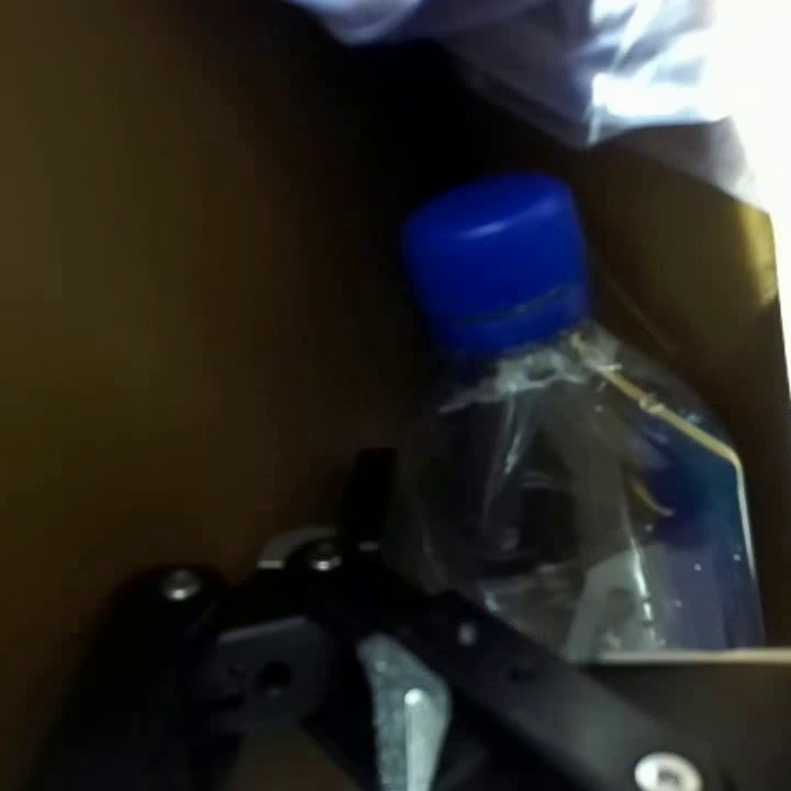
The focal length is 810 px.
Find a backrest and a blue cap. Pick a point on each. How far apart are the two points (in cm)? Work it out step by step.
Backrest: at (37, 363), depth: about 9.8 cm
Blue cap: at (501, 264), depth: about 13.4 cm
Gap in the image plane: about 6.0 cm
Depth gap = 13.4 - 9.8 = 3.6 cm
Distance = sqrt(gap in the image plane^2 + depth gap^2) = sqrt(6.0^2 + 3.6^2) = 7.0 cm
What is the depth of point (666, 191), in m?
0.139
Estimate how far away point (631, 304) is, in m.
0.158
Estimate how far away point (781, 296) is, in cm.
14.3
